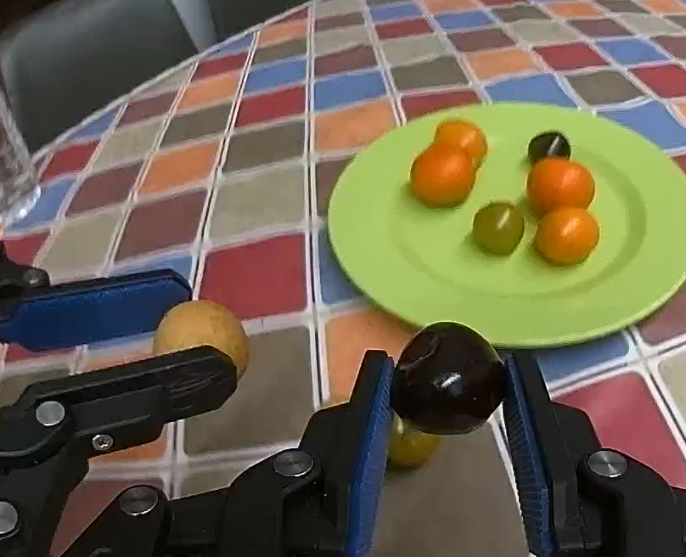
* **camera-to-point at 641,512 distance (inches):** 2.4
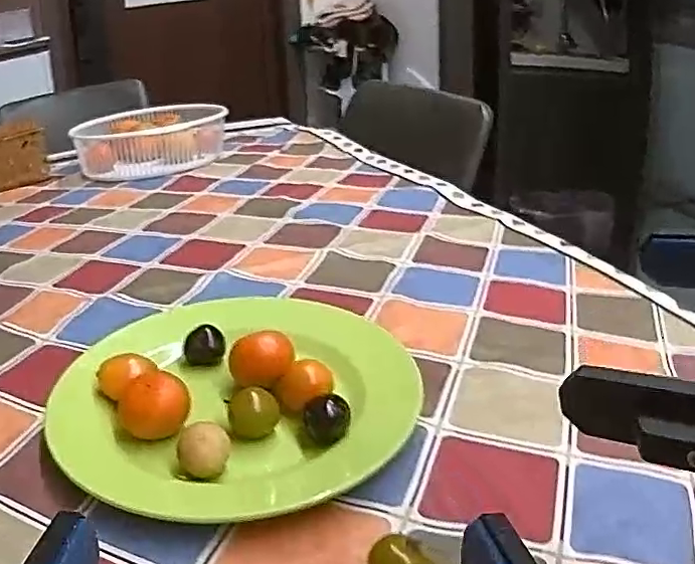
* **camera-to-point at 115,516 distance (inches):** 10.8
